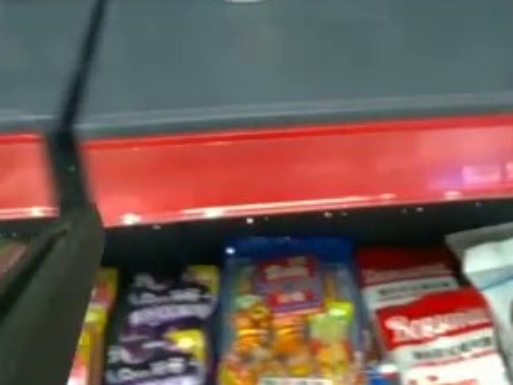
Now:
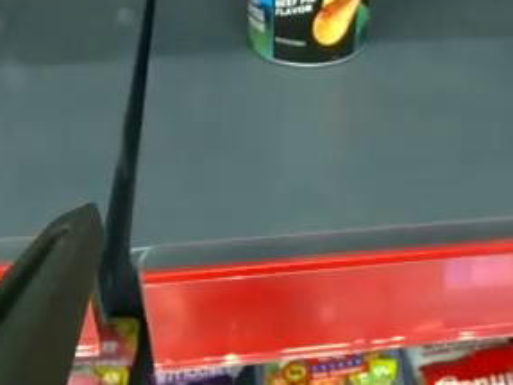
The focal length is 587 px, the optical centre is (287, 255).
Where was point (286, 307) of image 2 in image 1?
[200, 170]
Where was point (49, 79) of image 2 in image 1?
[22, 11]
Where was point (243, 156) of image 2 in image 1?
[176, 62]
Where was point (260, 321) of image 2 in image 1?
[179, 182]
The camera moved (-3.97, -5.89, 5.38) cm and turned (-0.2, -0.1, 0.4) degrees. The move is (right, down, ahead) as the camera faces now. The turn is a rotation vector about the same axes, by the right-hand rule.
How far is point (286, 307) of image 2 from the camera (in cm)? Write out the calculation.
Same point in image 1: (200, 170)
Lens distortion: small
Corrected for the turn = (200, 170) rotated by (0.2, 0.1, -0.4) degrees = (200, 169)
Disparity in y = 169 - 307 = -138 px
Pixels from centre = 169 - 255 = -86 px
Depth = (focal length * move down - pixels from centre * move ahead) / disparity = (587 * (-5.89) - (-86) * 5.38) / (-138) = (-3457.43 - (-462.68)) / (-138) = -2994.75 / (-138) = 21.7 cm
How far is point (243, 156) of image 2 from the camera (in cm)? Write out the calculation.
Same point in image 1: (176, 62)
Lens distortion: small
Corrected for the turn = (176, 62) rotated by (0.2, 0.1, -0.4) degrees = (176, 61)
Disparity in y = 61 - 156 = -95 px
Pixels from centre = 61 - 255 = -194 px
Depth = (focal length * move down - pixels from centre * move ahead) / disparity = (587 * (-5.89) - (-194) * 5.38) / (-95) = (-3457.43 - (-1043.72)) / (-95) = -2413.71 / (-95) = 25.4 cm
